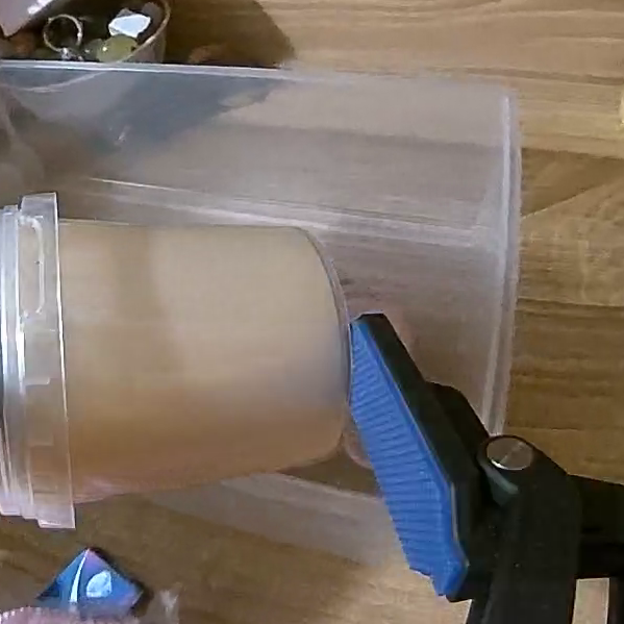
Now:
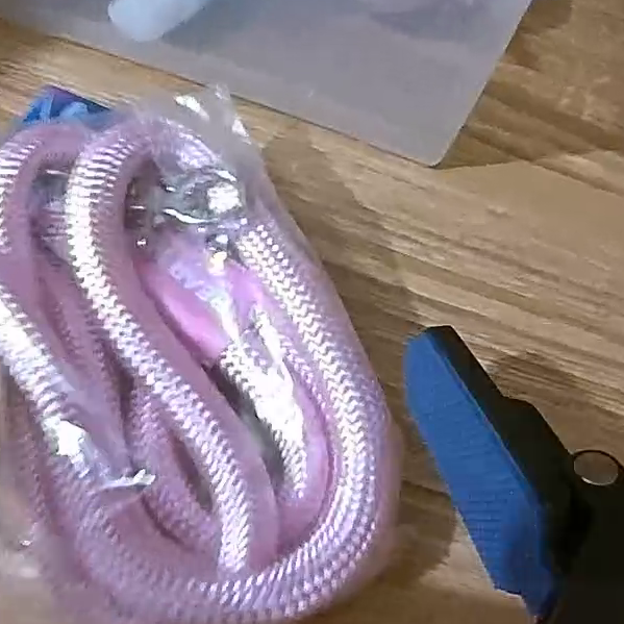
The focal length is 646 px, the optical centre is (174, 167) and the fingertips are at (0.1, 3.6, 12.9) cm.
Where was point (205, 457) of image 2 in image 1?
out of view
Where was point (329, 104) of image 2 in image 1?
[323, 527]
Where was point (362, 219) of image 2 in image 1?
out of view
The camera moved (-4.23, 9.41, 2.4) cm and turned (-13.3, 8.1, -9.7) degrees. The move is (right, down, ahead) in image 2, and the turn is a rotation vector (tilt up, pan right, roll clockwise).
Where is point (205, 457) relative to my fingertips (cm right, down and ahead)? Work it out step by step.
In image 1: out of view, so can't triangulate
Depth ≈ 10.9 cm
Right of the camera ≈ 0.6 cm
Down from the camera ≈ 5.3 cm
From the fingertips = (right, down, depth) - fingertips = (0.6, 5.3, 10.9) - (0.1, 3.6, 12.9) = (0.5, 1.7, -2.0) cm
Is that point where the fingertips would close? maybe
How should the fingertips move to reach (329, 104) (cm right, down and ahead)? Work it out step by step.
In image 1: (323, 527)
Lens distortion: too large to triangulate
Depth ≈ 17.4 cm
Right of the camera = (x - centre x) * depth / focal length = (329 - 174) * 17.4 / 646 = 4.2 cm
Down from the camera = (y - centre y) * depth / focal length = (104 - 167) * 17.4 / 646 = -1.7 cm
From the fingertips = (right, down, depth) - fingertips = (4.2, -1.7, 17.4) - (0.1, 3.6, 12.9) = (4.1, -5.3, 4.5) cm
Is that point where the fingertips would close? no
